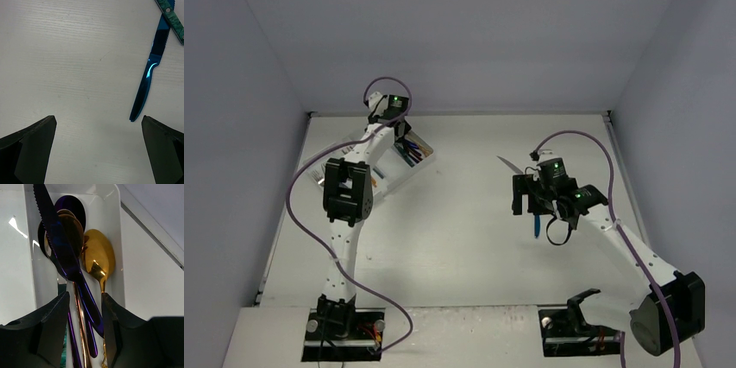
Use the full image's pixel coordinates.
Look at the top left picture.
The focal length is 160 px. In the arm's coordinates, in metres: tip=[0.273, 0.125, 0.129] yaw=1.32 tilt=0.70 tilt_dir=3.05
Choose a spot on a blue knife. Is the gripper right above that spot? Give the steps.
Blue knife: pixel (148, 79)
Spot straight below the gripper: (109, 97)
Gap right in the picture ≈ 0.063 m
Gap up in the picture ≈ 0.029 m
Picture right, in the arm's axes = (cos(yaw), sin(yaw)) = (cos(1.32), sin(1.32)) = (0.248, 0.969)
Picture up, in the arm's axes = (-sin(yaw), cos(yaw)) = (-0.969, 0.248)
Move = gap right * picture right + gap up * picture up = 0.063 * (0.248, 0.969) + 0.029 * (-0.969, 0.248) = (-0.012, 0.068) m
New position = tip + move = (0.273, 0.125) + (-0.012, 0.068) = (0.261, 0.193) m
Distance to move = sqrt((-0.012)^2 + 0.068^2) = 0.069 m
Lined up (within 0.02 m)? 0.069 >= 0.02, so no
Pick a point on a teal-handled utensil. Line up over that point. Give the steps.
Teal-handled utensil: pixel (175, 22)
Spot straight below the gripper: (109, 97)
Gap right in the picture ≈ 0.098 m
Gap up in the picture ≈ 0.113 m
Picture right, in the arm's axes = (cos(yaw), sin(yaw)) = (cos(1.32), sin(1.32)) = (0.248, 0.969)
Picture up, in the arm's axes = (-sin(yaw), cos(yaw)) = (-0.969, 0.248)
Move = gap right * picture right + gap up * picture up = 0.098 * (0.248, 0.969) + 0.113 * (-0.969, 0.248) = (-0.085, 0.123) m
New position = tip + move = (0.273, 0.125) + (-0.085, 0.123) = (0.188, 0.248) m
Distance to move = sqrt((-0.085)^2 + 0.123^2) = 0.150 m
Lined up before the move (within 0.02 m)? 0.150 >= 0.02, so no
